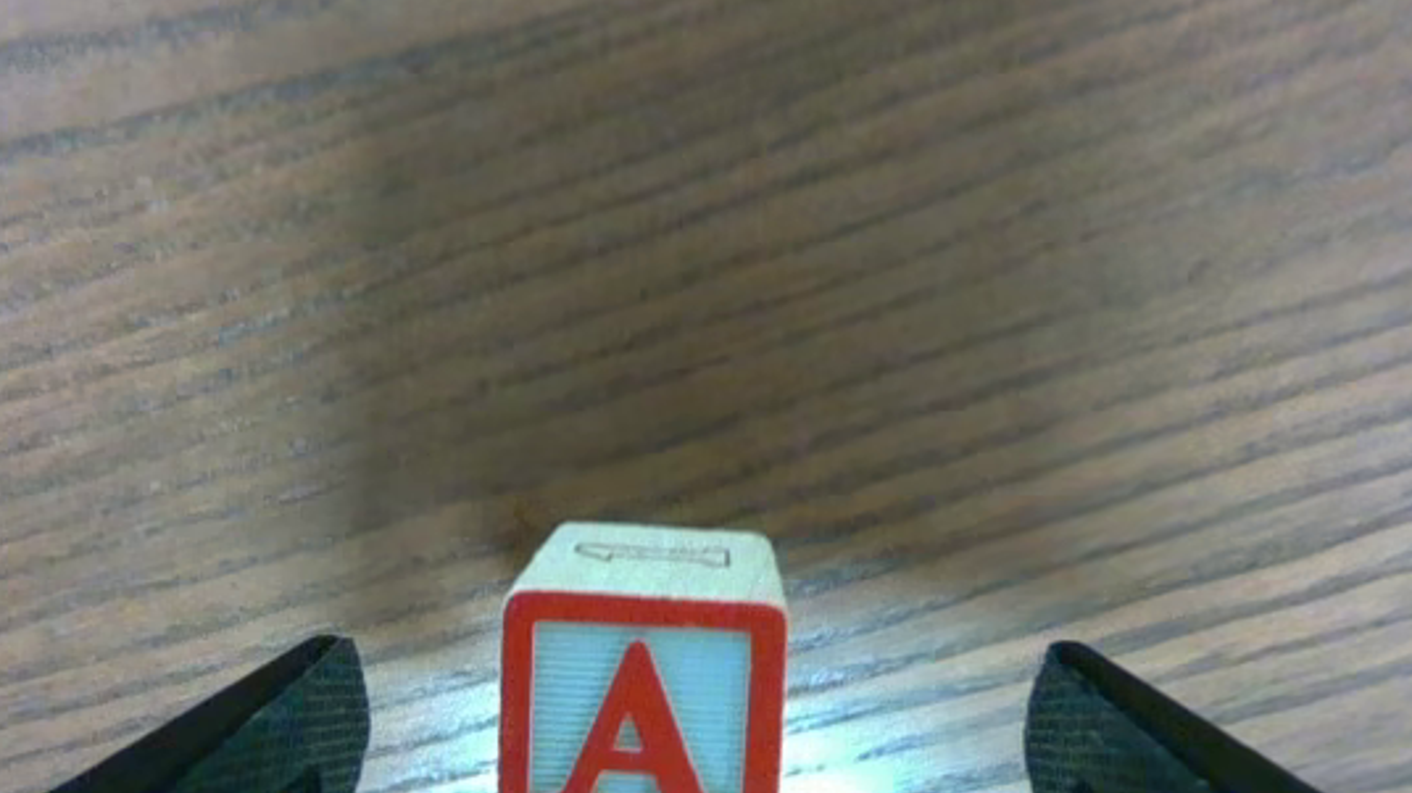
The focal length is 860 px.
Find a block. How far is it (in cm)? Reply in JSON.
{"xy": [644, 620], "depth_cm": 9.2}
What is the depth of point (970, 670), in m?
0.120
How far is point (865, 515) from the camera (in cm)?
11.9
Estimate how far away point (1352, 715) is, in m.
0.120
